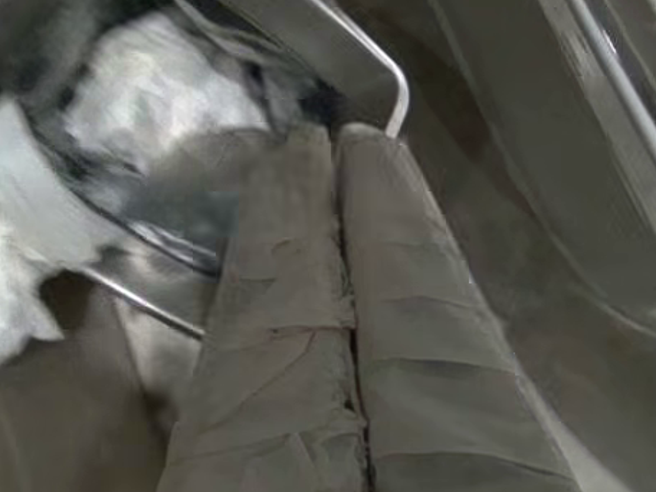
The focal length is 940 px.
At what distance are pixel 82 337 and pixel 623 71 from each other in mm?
460

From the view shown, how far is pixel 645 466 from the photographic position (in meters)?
0.747

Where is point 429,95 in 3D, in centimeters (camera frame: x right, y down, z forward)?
(7.9, -12.1, 75.9)

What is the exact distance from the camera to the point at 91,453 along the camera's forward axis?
23.62 inches

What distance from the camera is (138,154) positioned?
0.530 meters

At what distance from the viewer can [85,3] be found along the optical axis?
554 mm

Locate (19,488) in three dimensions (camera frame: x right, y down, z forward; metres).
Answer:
(-0.161, 0.126, 0.477)

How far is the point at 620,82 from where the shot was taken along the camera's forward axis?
1.071 ft

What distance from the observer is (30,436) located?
51.5 cm

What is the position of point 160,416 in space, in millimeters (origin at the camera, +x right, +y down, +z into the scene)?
(-139, 140, 764)

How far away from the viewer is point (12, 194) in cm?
43.7

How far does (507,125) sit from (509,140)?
0.040 ft

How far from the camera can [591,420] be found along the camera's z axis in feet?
2.463

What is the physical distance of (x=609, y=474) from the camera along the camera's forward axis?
749 mm
